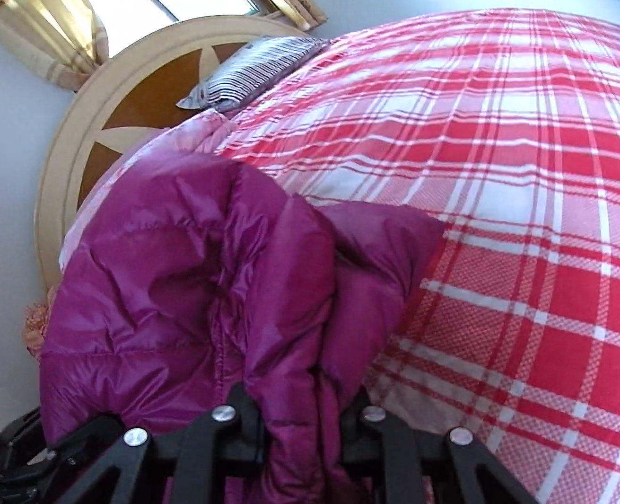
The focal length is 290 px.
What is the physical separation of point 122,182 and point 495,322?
227mm

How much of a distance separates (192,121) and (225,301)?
0.715m

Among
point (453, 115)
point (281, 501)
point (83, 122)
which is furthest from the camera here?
point (83, 122)

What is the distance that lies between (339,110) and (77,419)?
455mm

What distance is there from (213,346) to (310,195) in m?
0.198

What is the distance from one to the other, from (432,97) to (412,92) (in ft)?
0.141

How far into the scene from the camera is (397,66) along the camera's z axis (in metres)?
0.428

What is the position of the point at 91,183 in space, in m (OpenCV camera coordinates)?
(-0.837, -0.296, 0.871)

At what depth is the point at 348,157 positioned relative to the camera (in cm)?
29.5

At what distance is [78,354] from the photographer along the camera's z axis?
0.105 m

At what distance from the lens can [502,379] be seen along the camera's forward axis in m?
0.107

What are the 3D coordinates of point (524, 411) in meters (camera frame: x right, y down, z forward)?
(0.101, 0.068, 0.090)

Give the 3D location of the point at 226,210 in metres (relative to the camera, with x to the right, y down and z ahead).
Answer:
(-0.039, -0.020, 0.132)

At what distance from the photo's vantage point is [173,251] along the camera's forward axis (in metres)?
0.122

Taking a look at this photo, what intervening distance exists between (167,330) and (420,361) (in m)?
0.126

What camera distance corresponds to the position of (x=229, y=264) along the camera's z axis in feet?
0.415

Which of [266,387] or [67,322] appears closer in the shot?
[266,387]

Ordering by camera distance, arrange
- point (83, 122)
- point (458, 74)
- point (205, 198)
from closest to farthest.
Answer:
point (205, 198)
point (458, 74)
point (83, 122)

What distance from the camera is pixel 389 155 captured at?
263 millimetres

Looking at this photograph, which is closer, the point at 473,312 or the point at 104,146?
the point at 473,312

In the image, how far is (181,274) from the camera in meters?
0.121

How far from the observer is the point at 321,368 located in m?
0.076

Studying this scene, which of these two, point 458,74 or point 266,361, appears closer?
point 266,361
